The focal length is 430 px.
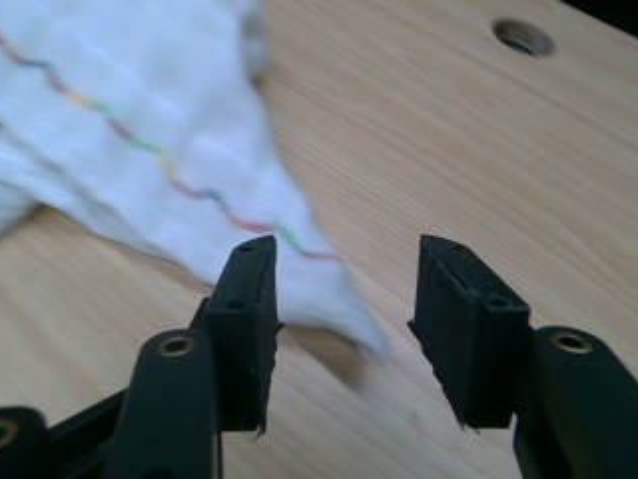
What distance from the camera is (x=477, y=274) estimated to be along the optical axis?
82 mm

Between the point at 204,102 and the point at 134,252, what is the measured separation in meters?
0.07

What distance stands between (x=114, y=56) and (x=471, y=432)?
208mm

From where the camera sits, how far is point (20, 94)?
0.565 ft

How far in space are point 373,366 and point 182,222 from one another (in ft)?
0.31

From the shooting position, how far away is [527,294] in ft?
0.64

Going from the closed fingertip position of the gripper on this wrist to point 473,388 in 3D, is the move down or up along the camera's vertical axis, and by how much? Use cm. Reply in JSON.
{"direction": "down", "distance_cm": 1.9}

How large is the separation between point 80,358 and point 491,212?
0.633 feet

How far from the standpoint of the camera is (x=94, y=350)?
0.15 m

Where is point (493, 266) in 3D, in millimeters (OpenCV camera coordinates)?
(81, 12, 201)

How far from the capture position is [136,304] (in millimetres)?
163

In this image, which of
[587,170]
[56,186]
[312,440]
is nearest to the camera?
[312,440]

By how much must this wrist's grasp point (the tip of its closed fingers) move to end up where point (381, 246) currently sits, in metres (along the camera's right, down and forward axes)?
(0.021, -0.003, 0.085)

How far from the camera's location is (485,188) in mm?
230

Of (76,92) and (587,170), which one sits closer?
(76,92)

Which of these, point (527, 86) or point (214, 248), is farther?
point (527, 86)

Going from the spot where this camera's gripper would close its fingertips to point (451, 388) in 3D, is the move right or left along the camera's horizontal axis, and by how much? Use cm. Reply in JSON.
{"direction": "right", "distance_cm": 1.7}

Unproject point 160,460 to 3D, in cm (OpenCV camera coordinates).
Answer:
(-1.7, 2.4, 4.7)

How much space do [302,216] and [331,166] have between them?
1.88 inches

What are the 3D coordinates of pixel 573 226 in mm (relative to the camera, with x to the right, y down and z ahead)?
(131, -7, 225)

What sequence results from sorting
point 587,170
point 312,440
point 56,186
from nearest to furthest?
point 312,440, point 56,186, point 587,170

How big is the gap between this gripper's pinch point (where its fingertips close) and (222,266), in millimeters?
75

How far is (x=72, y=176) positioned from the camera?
16.9 centimetres

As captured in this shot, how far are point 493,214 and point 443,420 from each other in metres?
0.11

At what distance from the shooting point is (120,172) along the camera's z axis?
0.17 meters

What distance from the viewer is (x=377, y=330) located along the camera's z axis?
0.16m

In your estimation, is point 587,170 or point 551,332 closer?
point 551,332
